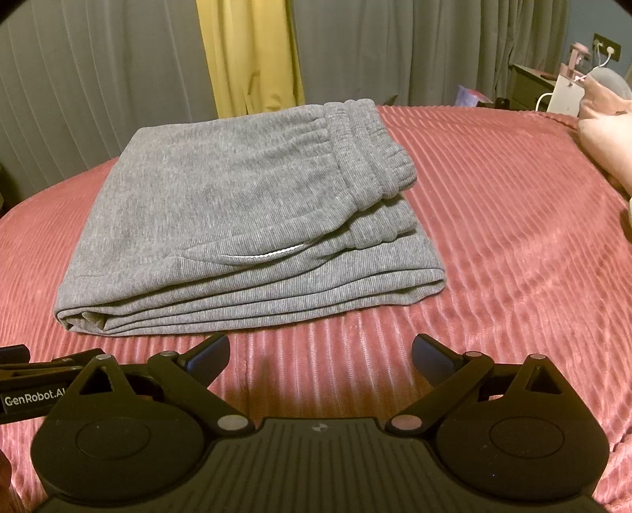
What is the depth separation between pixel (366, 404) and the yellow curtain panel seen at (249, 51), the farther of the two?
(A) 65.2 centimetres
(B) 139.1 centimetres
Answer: (A)
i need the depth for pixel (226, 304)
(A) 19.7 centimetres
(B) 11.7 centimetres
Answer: (A)
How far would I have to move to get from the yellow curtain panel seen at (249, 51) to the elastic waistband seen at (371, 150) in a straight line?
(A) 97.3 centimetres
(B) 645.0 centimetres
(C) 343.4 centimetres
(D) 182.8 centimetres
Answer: (A)
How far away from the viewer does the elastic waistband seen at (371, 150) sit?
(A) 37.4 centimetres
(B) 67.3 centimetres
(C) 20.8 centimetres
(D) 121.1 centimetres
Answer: (C)
